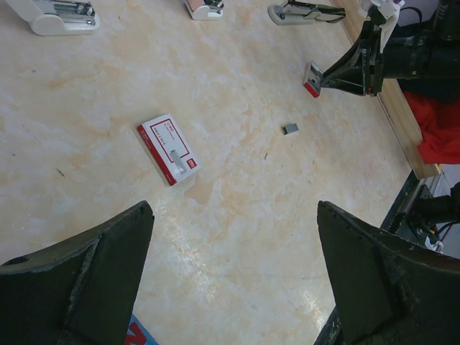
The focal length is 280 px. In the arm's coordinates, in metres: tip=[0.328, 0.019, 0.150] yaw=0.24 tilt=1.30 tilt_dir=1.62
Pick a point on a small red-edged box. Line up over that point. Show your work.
Small red-edged box: at (163, 138)
Going straight down, the gripper lands at: (150, 240)
Gap right in the picture ≈ -0.003 m
Gap up in the picture ≈ 0.101 m
Picture right, in the arm's axes = (cos(yaw), sin(yaw)) = (cos(0.24), sin(0.24)) = (0.971, 0.238)
Picture up, in the arm's axes = (-sin(yaw), cos(yaw)) = (-0.238, 0.971)
Move = gap right × picture right + gap up × picture up = -0.003 × (0.971, 0.238) + 0.101 × (-0.238, 0.971) = (-0.027, 0.097) m
New position = tip + move = (0.328, 0.019) + (-0.027, 0.097) = (0.301, 0.116) m
Distance to move = √((-0.027)² + 0.097²) = 0.101 m
Lined up before the move (within 0.02 m)? 0.101 ≥ 0.02, so no
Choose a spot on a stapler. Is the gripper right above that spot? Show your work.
Stapler: at (50, 18)
Going straight down, the gripper lands at: (150, 240)
Gap right in the picture ≈ -0.119 m
Gap up in the picture ≈ 0.175 m
Picture right, in the arm's axes = (cos(yaw), sin(yaw)) = (cos(0.24), sin(0.24)) = (0.971, 0.238)
Picture up, in the arm's axes = (-sin(yaw), cos(yaw)) = (-0.238, 0.971)
Move = gap right × picture right + gap up × picture up = -0.119 × (0.971, 0.238) + 0.175 × (-0.238, 0.971) = (-0.157, 0.142) m
New position = tip + move = (0.328, 0.019) + (-0.157, 0.142) = (0.171, 0.161) m
Distance to move = √((-0.157)² + 0.142²) = 0.212 m
Lined up (within 0.02 m)? 0.212 ≥ 0.02, so no
